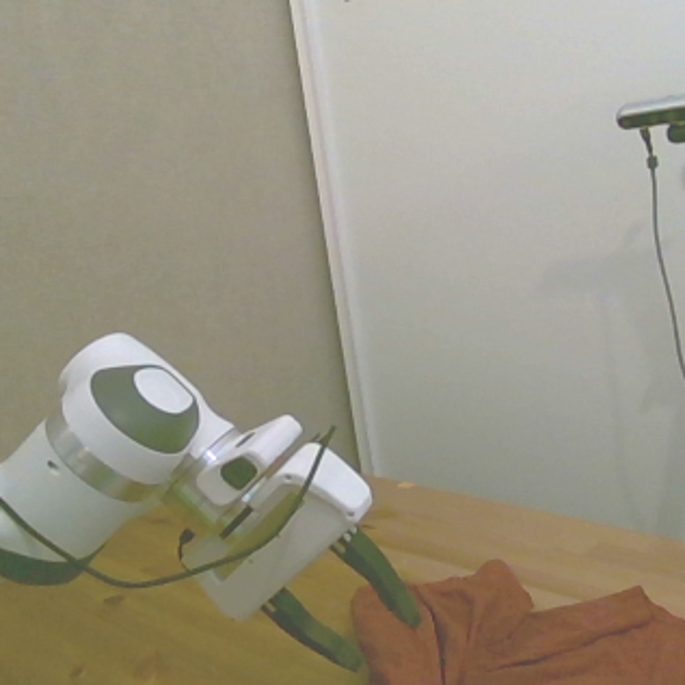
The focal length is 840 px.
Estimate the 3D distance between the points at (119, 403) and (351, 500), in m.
0.191
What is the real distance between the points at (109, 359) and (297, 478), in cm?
17.7
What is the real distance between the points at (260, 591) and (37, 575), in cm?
19.3
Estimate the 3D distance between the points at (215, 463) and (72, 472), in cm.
12.1
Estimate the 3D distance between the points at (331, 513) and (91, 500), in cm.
18.0
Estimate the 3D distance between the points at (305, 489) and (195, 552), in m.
0.148
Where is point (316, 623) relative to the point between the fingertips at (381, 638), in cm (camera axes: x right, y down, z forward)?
-5.8, -0.8, 1.8
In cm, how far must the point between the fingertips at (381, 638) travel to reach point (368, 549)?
8.9
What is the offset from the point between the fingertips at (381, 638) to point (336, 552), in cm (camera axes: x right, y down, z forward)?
-3.7, -8.3, -3.5
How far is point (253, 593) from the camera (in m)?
0.739
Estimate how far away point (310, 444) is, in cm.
68.8
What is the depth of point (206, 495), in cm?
68.2
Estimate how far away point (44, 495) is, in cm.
59.6
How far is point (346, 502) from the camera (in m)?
0.661
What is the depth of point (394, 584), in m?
0.703
